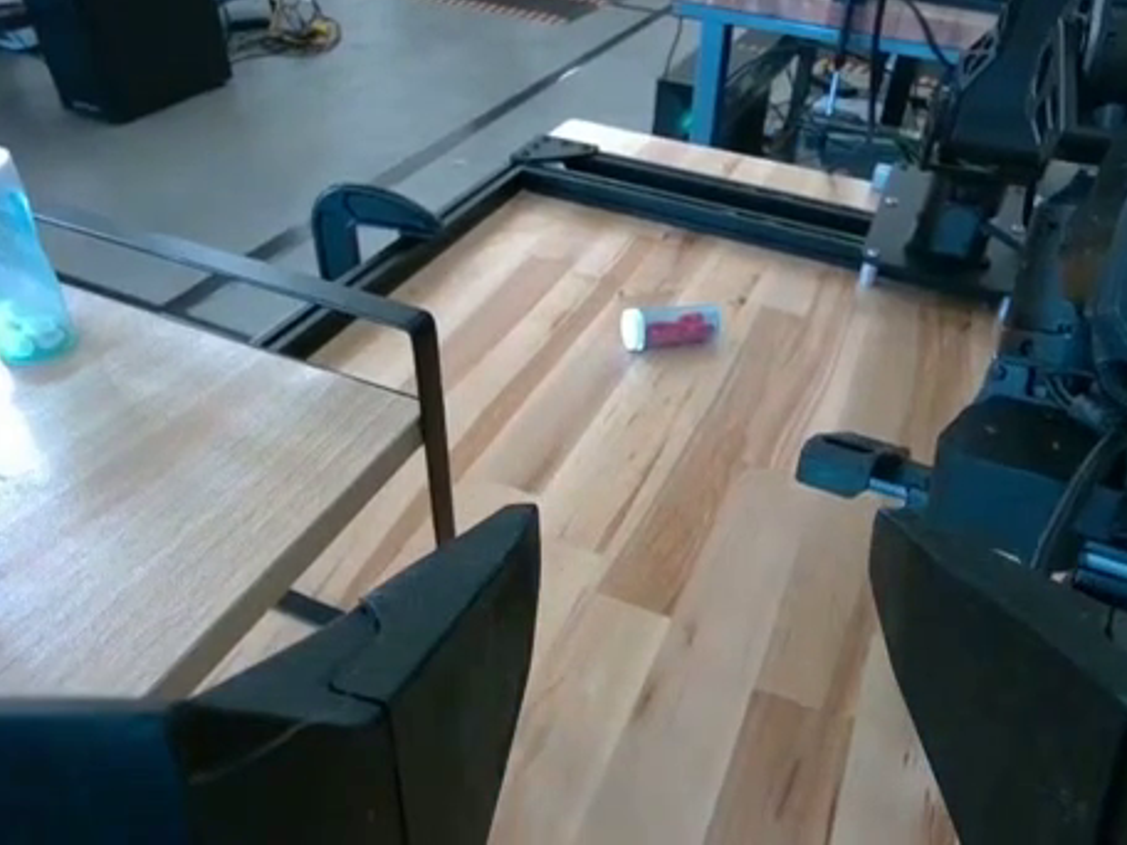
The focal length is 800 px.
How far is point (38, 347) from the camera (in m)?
0.252
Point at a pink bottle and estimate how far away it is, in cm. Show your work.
Pixel: (668, 327)
Endpoints: (619, 330), (720, 325)
Size in pixels = sqrt((720 - 619)**2 + (330 - 325)**2) = 101 px
Real size ~ 6.9 cm
Distance from the camera = focal length * real size / size in pixels = 800 * 6.9 / 101 = 54.7 cm
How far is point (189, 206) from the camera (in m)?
2.351
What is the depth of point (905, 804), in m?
0.310
